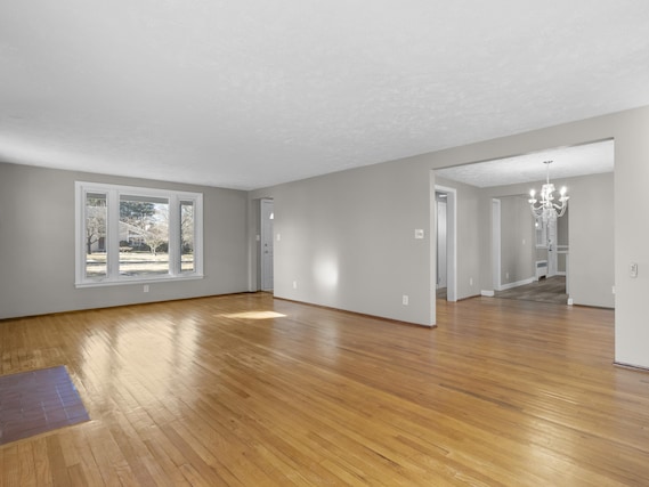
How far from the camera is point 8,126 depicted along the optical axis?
12.1ft

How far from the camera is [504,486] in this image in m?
1.66

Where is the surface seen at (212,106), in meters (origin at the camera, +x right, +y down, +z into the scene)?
(-1.00, -1.22, 3.15)

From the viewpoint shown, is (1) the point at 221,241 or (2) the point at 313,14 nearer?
(2) the point at 313,14

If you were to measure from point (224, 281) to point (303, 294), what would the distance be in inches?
87.6

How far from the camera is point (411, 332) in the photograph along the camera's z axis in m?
4.62

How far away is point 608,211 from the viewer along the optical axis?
6.06 meters

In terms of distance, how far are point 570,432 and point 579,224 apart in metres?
5.53

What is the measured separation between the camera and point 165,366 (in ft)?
11.0

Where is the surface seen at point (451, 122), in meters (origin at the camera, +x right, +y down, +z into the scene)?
(1.29, -1.23, 3.57)

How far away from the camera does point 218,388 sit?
9.33ft

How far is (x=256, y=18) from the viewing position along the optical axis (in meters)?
1.90

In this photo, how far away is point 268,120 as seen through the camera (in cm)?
350

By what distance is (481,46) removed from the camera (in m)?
2.17

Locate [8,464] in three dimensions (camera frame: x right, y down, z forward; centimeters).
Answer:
(-170, 119, 191)

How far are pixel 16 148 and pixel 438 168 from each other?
5.54m

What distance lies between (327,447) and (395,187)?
3.92 meters

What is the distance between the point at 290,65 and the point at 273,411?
2.40 m

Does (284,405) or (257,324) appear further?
(257,324)

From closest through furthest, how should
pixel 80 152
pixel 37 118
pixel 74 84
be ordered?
pixel 74 84, pixel 37 118, pixel 80 152

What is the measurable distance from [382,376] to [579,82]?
9.33ft

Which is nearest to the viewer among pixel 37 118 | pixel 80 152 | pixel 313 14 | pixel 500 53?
pixel 313 14

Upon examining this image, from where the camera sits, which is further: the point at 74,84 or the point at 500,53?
the point at 74,84
